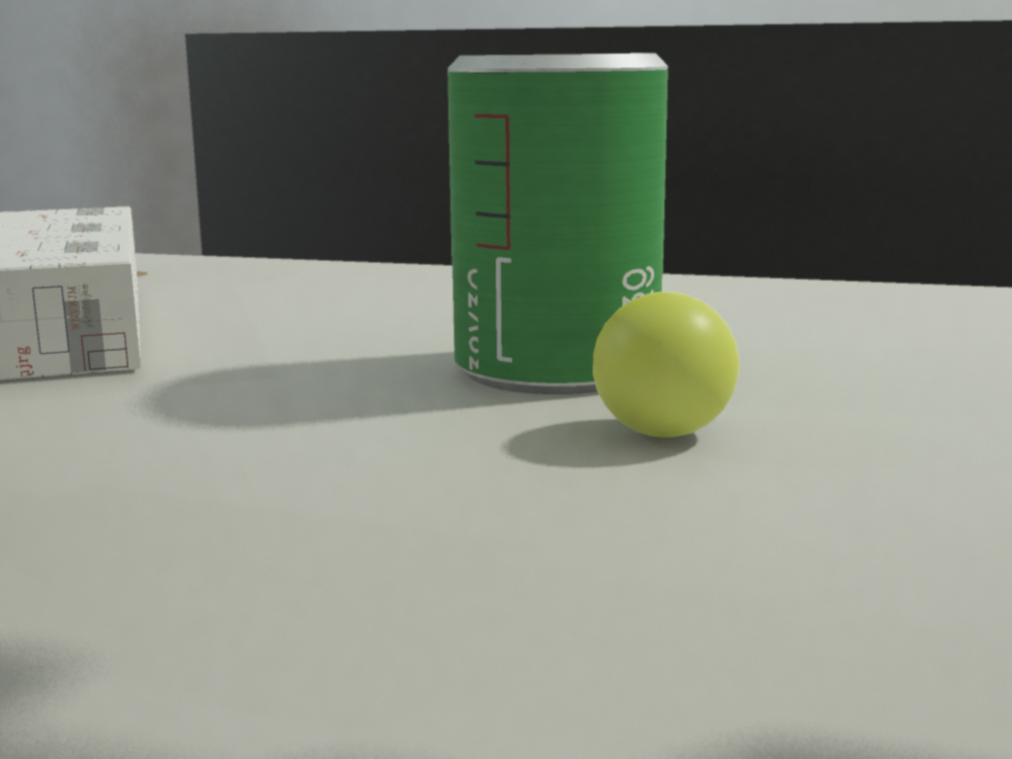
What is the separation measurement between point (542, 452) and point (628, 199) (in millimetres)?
95

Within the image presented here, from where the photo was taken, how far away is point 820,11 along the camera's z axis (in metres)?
2.58

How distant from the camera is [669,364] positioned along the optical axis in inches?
13.02

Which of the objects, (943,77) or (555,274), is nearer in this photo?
(555,274)

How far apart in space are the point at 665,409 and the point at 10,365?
9.25 inches

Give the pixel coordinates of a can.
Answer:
(551, 210)

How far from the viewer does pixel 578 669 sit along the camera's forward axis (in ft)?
0.73

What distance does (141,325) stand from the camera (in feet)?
1.68

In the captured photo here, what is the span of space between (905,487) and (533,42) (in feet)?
2.25

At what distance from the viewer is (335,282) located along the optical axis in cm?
60.5

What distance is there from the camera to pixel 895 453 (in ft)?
1.11

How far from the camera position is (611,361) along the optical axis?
339mm

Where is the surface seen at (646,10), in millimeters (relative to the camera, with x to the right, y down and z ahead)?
(321, -841, 2717)

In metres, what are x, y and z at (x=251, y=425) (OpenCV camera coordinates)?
(-0.079, 0.014, 0.370)

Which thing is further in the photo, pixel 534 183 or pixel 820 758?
pixel 534 183

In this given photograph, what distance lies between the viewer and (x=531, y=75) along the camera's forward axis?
37.1 cm

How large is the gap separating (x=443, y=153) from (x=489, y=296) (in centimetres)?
59.7

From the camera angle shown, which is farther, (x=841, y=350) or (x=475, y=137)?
(x=841, y=350)
